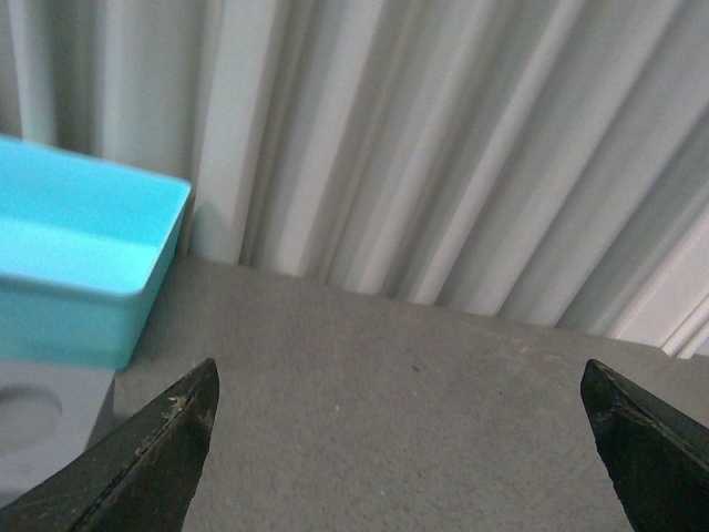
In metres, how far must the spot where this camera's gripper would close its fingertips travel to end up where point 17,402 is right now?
0.299

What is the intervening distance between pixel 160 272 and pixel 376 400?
262mm

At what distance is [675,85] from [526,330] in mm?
398

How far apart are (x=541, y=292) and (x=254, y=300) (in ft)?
1.567

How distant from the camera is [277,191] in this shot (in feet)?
1.974

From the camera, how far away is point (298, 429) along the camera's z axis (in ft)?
1.349

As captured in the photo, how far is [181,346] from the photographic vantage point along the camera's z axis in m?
0.452

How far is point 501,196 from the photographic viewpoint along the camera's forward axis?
640 mm

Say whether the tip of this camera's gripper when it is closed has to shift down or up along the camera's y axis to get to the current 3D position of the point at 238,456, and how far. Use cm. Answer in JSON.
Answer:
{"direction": "down", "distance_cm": 13.3}

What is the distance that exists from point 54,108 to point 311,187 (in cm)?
30.6

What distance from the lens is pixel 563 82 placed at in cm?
56.2

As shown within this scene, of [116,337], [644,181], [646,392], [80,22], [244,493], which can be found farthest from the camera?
[644,181]

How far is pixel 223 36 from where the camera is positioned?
46.6cm

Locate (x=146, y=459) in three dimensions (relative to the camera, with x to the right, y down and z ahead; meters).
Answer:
(-0.034, 0.030, 0.070)

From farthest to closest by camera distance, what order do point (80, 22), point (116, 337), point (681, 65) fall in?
point (681, 65) > point (80, 22) > point (116, 337)

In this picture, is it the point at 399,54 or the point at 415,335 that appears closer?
the point at 399,54

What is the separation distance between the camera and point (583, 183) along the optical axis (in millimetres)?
638

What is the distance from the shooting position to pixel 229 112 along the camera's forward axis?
1.660ft

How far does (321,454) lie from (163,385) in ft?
0.521

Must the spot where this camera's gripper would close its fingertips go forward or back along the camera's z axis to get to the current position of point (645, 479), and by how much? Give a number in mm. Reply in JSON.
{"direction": "back", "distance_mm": 20}

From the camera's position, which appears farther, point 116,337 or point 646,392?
point 116,337

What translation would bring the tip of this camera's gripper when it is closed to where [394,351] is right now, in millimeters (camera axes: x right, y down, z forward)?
(43, 80, 462)

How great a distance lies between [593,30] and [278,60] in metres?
0.381

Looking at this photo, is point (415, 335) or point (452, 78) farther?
point (415, 335)

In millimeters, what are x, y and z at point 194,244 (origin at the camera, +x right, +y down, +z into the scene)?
(-219, -37, 599)

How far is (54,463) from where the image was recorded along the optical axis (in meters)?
0.245

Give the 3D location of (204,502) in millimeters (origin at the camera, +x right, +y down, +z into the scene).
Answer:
(-113, 174, 328)
